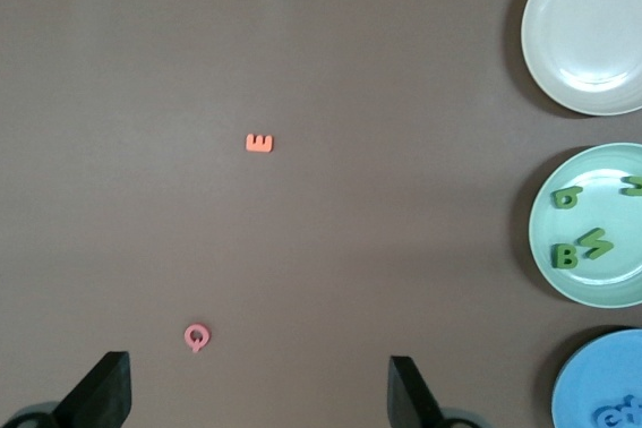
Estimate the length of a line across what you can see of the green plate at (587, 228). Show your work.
Real size ≈ 18.8 cm
Edges: (587, 150), (587, 305)
Size in pixels = 305 − 150 = 155 px
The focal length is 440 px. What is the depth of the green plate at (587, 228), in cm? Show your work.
Distance from the camera = focal length × real size / size in pixels = 440 × 18.8 / 155 = 53.4 cm
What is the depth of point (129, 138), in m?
0.57
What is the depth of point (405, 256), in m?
0.56
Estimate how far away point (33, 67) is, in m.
0.57
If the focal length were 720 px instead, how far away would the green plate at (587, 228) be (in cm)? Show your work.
Distance from the camera = focal length × real size / size in pixels = 720 × 18.8 / 155 = 87.3 cm
